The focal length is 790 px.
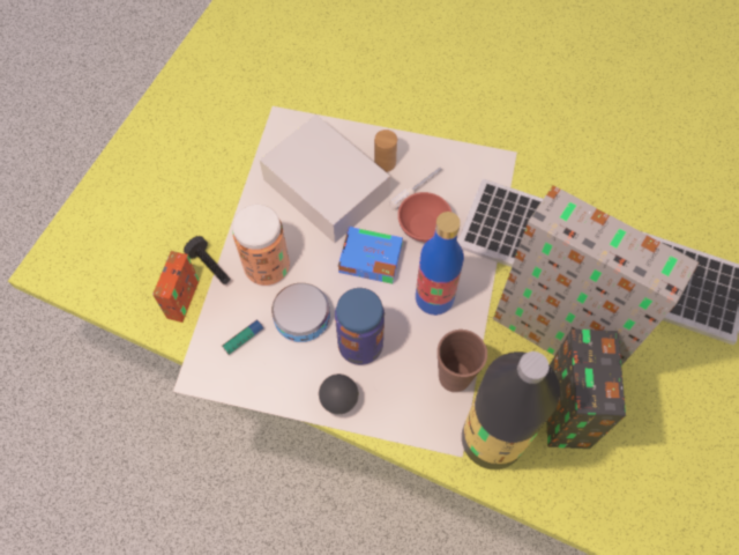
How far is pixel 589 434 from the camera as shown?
1035mm

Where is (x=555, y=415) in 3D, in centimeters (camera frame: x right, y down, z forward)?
(25.0, 18.5, 106.4)

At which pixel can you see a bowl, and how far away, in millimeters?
(420,214), 1263 millimeters

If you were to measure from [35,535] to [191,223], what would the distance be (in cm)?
87.0

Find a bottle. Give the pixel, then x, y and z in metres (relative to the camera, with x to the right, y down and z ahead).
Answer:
(509, 408), at (0.155, 0.144, 0.874)

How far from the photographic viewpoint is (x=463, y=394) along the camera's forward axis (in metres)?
1.139

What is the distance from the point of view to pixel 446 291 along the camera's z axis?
1.119 meters

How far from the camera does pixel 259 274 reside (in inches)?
46.17

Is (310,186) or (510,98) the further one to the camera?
(510,98)

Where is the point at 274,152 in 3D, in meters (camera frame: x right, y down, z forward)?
(-0.150, -0.197, 1.246)

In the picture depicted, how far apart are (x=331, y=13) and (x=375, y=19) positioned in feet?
0.267

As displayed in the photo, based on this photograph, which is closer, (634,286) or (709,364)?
(634,286)

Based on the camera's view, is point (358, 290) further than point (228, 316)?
No

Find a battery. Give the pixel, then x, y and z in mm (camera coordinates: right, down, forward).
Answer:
(243, 337), at (-185, 87, 1158)

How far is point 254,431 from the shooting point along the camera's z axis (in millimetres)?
1778

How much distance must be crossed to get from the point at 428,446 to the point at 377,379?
0.121 m

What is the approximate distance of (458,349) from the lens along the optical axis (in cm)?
112.0

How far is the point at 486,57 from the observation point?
1407 millimetres

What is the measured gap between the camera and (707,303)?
118.3 centimetres

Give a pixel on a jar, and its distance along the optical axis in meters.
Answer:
(359, 326), 1.037 meters

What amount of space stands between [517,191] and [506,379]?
1.582ft
